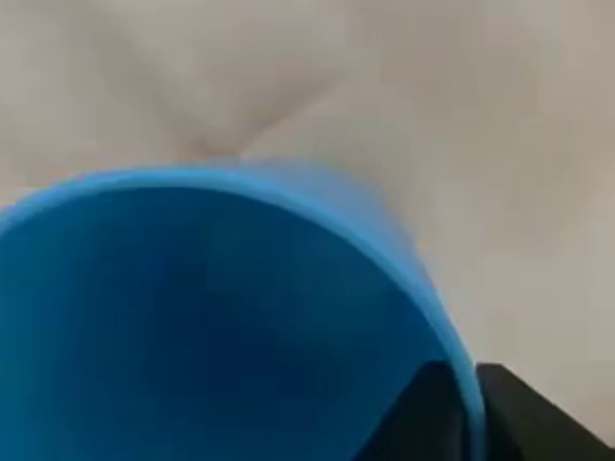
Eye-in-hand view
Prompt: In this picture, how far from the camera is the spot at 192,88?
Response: 17.4 cm

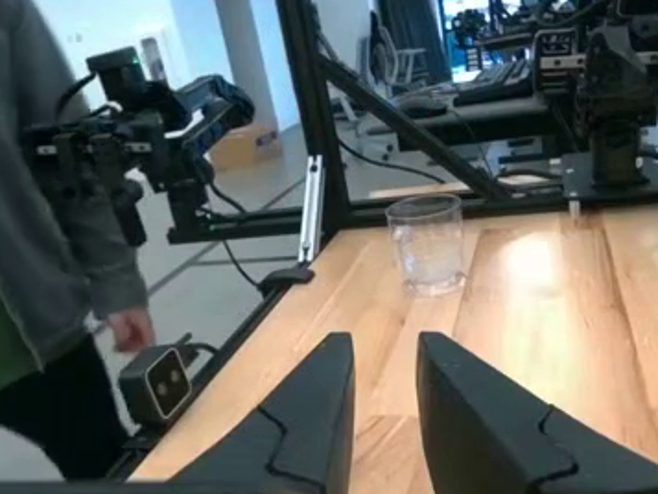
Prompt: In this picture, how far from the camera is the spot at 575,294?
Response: 52.4 cm

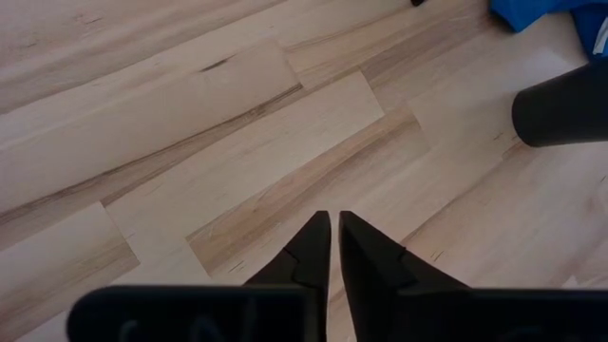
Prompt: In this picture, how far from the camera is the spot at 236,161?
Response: 21.3 cm

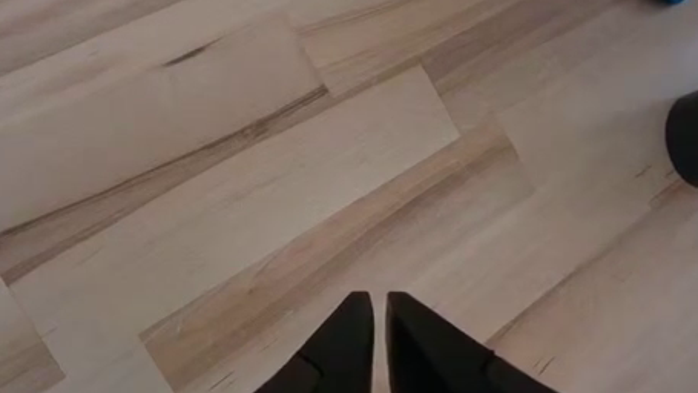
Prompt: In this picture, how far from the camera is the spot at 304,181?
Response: 22.6 cm

